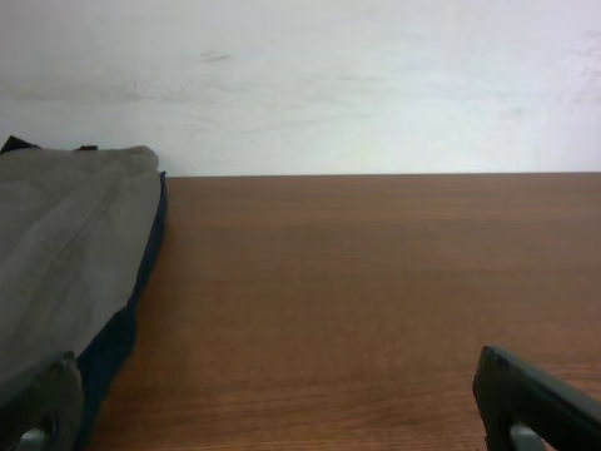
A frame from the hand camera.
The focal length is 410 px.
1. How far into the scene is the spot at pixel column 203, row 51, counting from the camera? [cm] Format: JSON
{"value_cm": 54}
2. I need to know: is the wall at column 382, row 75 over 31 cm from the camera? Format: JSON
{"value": true}
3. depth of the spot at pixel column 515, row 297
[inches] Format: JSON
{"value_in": 16}
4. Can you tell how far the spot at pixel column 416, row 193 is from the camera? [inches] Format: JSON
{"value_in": 23}
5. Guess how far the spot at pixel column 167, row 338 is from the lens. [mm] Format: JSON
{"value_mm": 332}
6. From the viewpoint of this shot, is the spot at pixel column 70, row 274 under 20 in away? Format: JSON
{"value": true}
